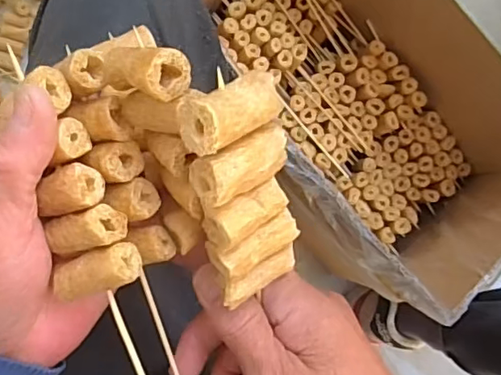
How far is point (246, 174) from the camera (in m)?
0.207
